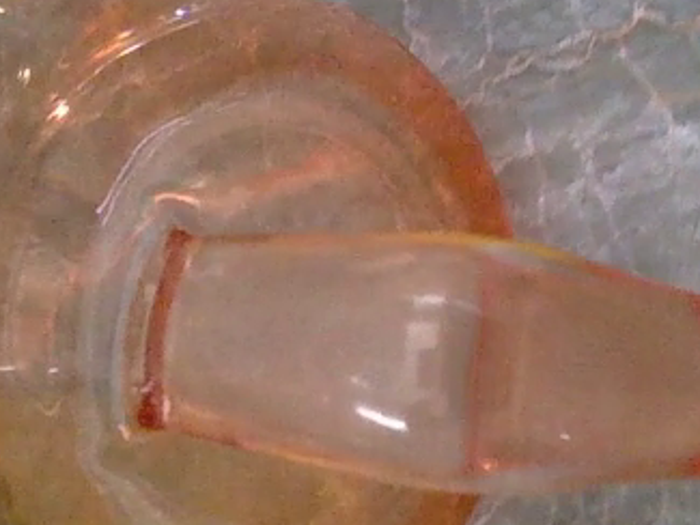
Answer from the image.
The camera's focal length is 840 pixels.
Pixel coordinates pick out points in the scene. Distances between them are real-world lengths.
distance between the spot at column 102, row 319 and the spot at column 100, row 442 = 1 inch
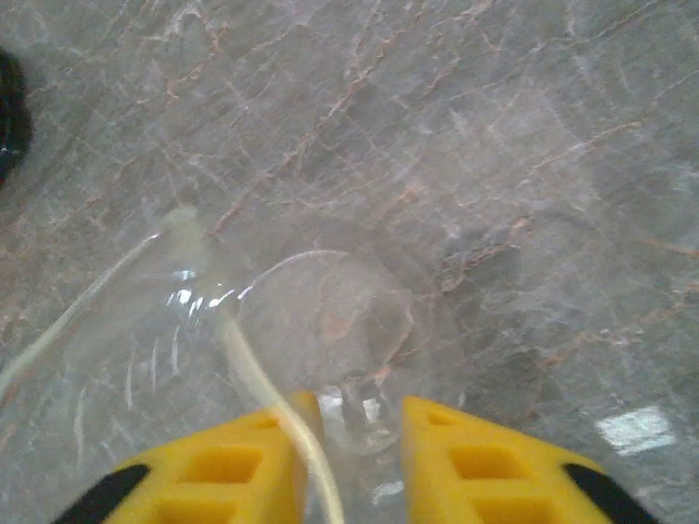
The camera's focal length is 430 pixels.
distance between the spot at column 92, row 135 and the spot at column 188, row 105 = 2 inches
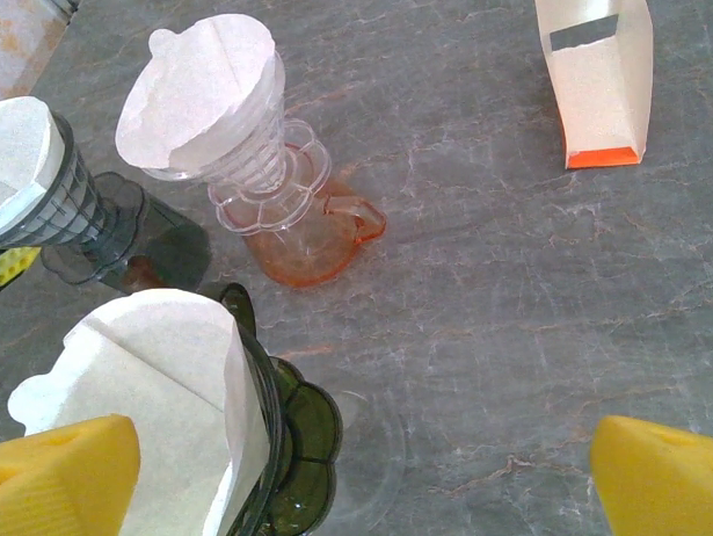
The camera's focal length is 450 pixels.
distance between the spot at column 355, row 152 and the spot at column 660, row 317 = 11 inches
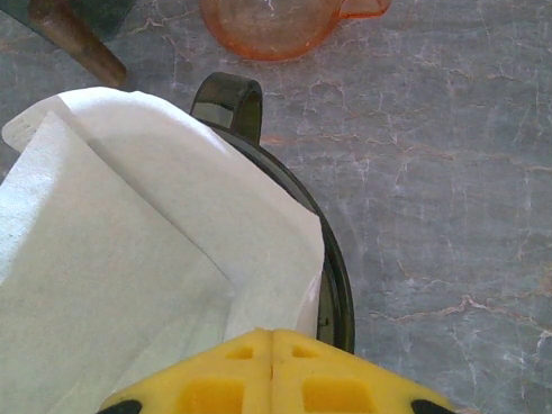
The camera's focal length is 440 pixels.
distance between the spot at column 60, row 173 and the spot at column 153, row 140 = 1 inch
